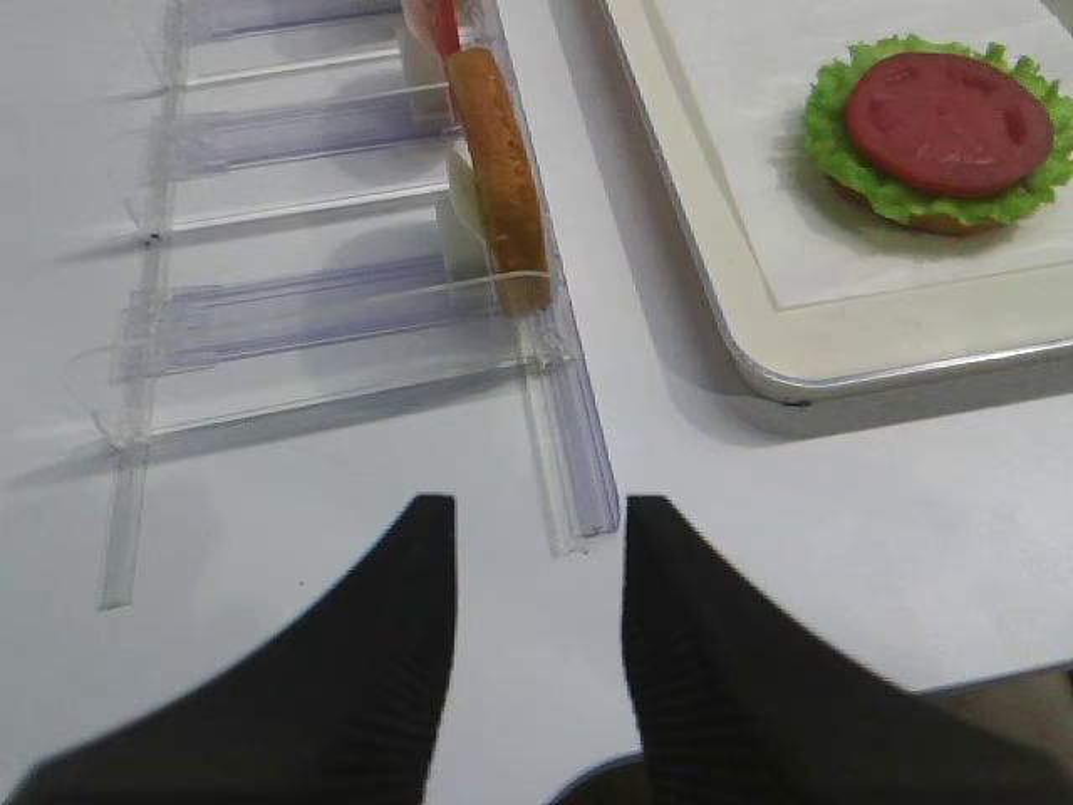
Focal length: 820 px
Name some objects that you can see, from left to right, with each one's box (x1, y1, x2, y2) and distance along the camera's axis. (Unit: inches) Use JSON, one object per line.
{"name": "white tray", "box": [604, 0, 1073, 402], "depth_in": 13.0}
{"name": "white paper sheet", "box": [659, 0, 1073, 309], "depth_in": 16.7}
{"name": "green lettuce leaf", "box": [805, 35, 1073, 225], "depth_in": 14.4}
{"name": "red tomato slice", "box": [845, 54, 1055, 198], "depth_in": 13.9}

